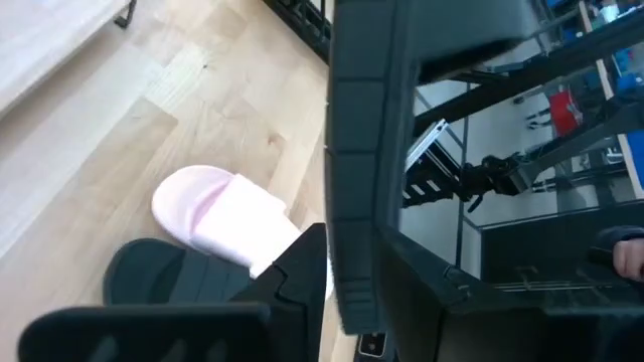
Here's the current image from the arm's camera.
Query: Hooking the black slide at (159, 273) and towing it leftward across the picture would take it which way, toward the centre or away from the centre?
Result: away from the centre
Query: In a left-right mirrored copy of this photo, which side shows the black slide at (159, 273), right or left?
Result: right
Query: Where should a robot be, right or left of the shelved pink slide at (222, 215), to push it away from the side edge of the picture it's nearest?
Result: left
